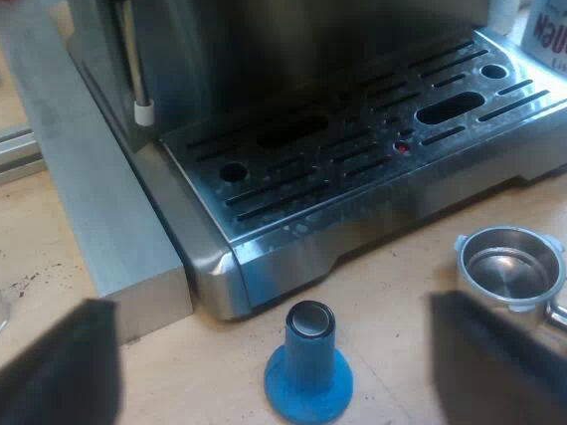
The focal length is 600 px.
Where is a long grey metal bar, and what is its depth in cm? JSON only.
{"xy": [90, 176], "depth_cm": 41.6}
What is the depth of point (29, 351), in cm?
9.5
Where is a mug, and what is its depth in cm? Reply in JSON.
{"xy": [549, 7], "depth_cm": 51.2}
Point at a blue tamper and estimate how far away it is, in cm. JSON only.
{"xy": [308, 360], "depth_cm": 31.0}
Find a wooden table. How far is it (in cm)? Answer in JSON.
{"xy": [398, 286], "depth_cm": 40.0}
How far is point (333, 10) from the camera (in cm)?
43.3
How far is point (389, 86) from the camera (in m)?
0.459
